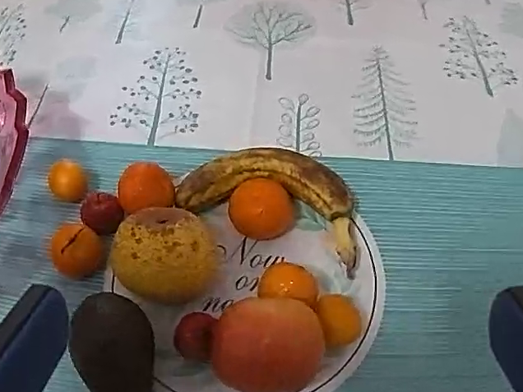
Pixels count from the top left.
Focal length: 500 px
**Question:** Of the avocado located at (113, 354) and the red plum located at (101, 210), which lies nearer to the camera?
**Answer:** The avocado.

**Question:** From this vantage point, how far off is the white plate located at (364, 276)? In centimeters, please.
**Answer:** 36.0 centimeters.

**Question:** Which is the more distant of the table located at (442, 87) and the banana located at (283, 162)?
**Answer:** The table.

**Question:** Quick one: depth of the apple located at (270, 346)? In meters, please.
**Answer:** 0.264 meters.

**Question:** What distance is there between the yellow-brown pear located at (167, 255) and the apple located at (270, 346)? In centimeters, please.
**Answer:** 8.8 centimeters.

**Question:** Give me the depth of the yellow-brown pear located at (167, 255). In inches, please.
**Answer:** 12.0 inches.

